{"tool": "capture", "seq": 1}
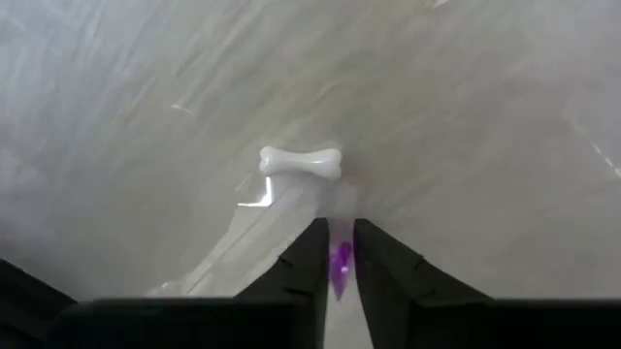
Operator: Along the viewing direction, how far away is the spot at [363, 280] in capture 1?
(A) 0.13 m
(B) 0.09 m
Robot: (B) 0.09 m
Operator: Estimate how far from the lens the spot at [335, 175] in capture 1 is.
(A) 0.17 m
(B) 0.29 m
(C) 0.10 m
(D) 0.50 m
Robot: (C) 0.10 m
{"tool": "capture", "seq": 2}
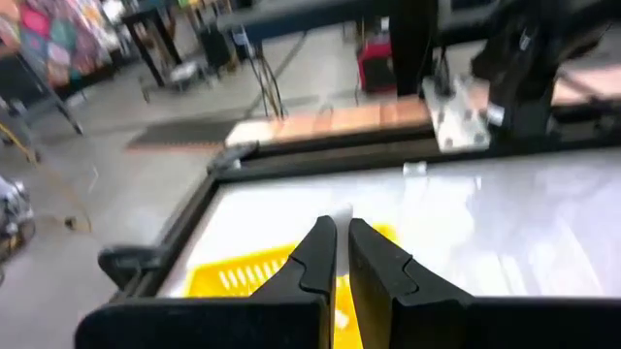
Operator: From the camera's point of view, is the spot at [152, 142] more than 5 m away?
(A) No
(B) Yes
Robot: (A) No
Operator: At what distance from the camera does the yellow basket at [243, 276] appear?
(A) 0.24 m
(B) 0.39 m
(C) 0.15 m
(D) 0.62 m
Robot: (A) 0.24 m
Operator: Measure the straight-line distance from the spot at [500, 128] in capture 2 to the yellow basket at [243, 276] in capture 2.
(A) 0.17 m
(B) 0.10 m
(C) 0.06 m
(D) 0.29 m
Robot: (D) 0.29 m
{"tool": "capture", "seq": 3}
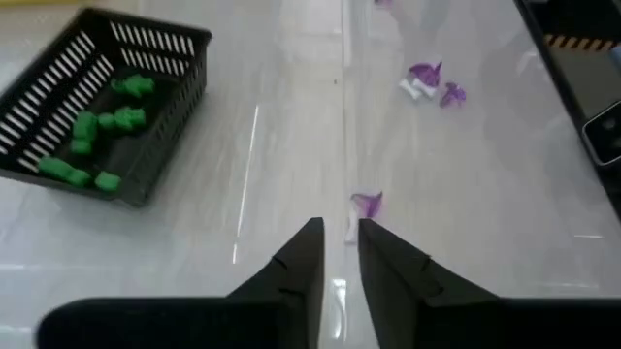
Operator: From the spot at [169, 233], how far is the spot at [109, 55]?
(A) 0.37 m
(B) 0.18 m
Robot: (B) 0.18 m
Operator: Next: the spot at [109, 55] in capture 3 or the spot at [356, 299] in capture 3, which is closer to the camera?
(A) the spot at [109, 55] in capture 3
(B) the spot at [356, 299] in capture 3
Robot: (B) the spot at [356, 299] in capture 3
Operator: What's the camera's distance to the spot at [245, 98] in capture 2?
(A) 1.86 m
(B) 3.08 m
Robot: (B) 3.08 m
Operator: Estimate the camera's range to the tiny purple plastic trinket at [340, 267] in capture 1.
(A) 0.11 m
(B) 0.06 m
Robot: (A) 0.11 m
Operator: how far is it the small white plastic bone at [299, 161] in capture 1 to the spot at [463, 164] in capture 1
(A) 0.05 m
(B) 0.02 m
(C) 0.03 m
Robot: (A) 0.05 m
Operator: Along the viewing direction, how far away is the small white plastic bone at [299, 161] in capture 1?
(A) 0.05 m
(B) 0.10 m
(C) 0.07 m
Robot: (B) 0.10 m
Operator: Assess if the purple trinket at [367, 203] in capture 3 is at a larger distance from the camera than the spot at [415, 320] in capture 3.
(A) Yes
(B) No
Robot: (A) Yes
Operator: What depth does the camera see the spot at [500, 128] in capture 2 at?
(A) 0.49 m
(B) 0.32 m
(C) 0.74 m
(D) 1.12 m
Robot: (B) 0.32 m
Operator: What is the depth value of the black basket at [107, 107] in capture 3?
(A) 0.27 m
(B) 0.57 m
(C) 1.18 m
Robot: (A) 0.27 m
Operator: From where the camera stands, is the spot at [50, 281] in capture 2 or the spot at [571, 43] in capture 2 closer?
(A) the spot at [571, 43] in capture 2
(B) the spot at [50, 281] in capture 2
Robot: (A) the spot at [571, 43] in capture 2
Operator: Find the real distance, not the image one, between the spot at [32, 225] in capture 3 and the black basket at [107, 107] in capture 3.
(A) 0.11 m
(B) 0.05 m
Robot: (A) 0.11 m
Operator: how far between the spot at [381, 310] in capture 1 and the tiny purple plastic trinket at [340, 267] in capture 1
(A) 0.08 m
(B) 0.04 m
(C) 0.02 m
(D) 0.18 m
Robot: (B) 0.04 m
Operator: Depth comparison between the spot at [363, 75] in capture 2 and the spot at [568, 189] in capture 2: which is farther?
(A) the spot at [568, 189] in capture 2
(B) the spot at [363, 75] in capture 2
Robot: (B) the spot at [363, 75] in capture 2
